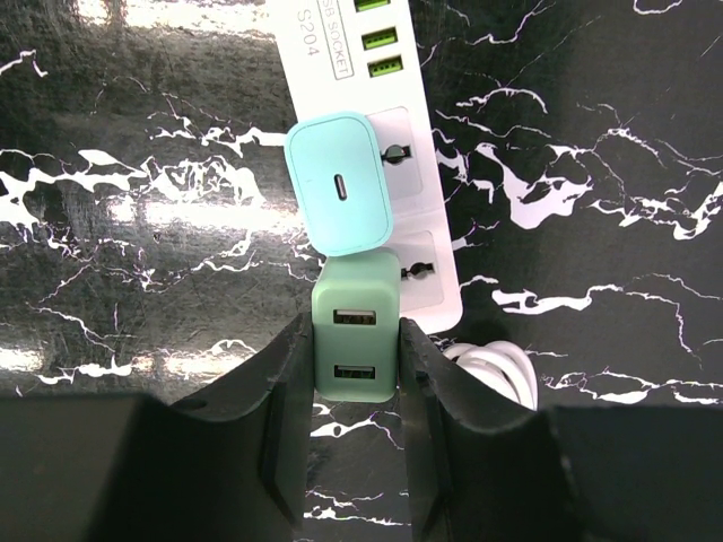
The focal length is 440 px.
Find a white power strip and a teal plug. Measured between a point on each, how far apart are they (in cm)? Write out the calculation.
White power strip: pixel (350, 59), depth ≈ 15.9 cm
Teal plug: pixel (355, 296), depth ≈ 12.7 cm
Gap in the image plane ≈ 8.4 cm
Depth gap = 15.9 − 12.7 = 3.2 cm
Total distance = √(gap in the image plane² + depth gap²) = √(8.4² + 3.2²) = 9.0 cm
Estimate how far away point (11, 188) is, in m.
0.203
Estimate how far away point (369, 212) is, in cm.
13.7
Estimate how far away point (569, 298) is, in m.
0.227
